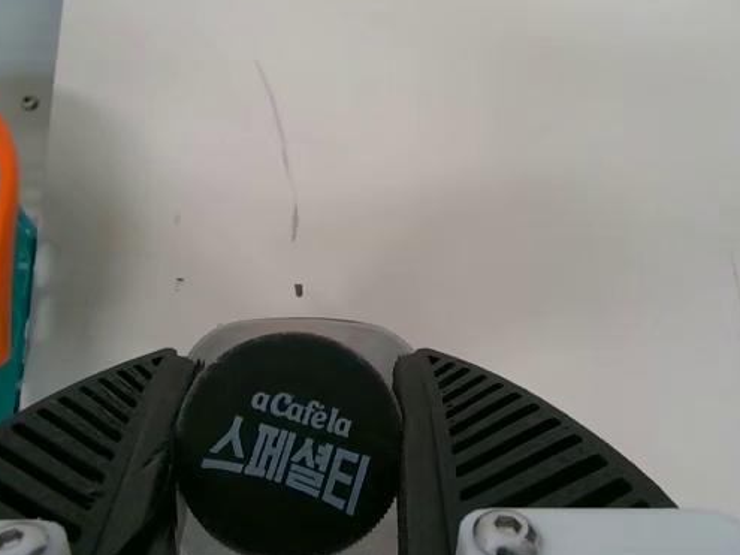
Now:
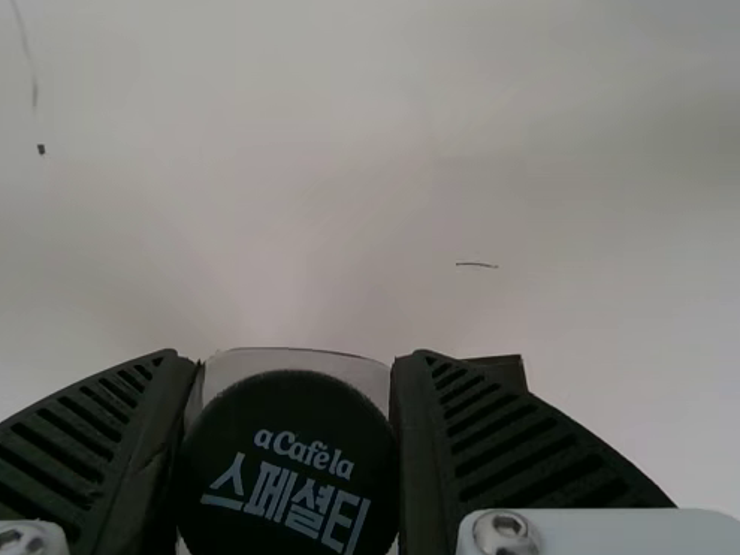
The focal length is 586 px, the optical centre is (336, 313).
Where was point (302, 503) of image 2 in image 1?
moved
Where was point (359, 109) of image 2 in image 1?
[656, 261]
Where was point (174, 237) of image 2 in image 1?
hidden
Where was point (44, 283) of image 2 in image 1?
hidden
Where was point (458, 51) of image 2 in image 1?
out of view
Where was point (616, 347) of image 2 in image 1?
out of view
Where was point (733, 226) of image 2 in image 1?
out of view
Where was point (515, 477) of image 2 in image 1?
on the gripper
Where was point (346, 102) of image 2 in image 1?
[640, 251]
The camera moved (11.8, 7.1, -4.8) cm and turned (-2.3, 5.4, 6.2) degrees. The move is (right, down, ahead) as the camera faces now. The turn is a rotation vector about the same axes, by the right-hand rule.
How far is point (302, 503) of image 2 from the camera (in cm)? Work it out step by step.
Same point in image 1: it moved, so can't triangulate
Estimated depth: about 9.5 cm
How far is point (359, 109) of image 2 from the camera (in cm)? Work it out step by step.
Same point in image 1: (656, 261)
Lens distortion: small
Corrected for the turn = (656, 261) rotated by (2.3, -5.4, -6.2) degrees = (581, 210)
Parallax in x = 581 - 359 = 222 px
Pixels from centre = 581 - 336 = 245 px
Depth = (focal length * move right - pixels from centre * move ahead) / parallax = (586 * 11.8 - 245 * (-4.8)) / 222 = (6914.8 - (-1176)) / 222 = 8090.8 / 222 = 36.4 cm
